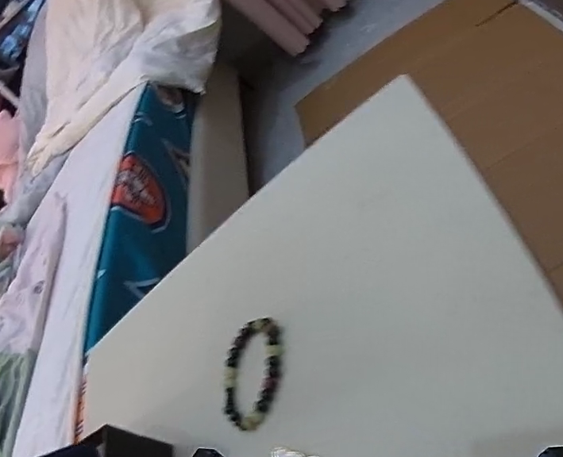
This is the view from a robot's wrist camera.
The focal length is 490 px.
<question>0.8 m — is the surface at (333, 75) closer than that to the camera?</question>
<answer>Nope.</answer>
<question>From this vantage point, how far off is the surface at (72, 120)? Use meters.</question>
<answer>1.33 m.</answer>
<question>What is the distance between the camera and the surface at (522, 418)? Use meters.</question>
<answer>0.17 m.</answer>
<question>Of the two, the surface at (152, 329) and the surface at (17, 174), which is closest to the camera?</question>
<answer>The surface at (152, 329).</answer>
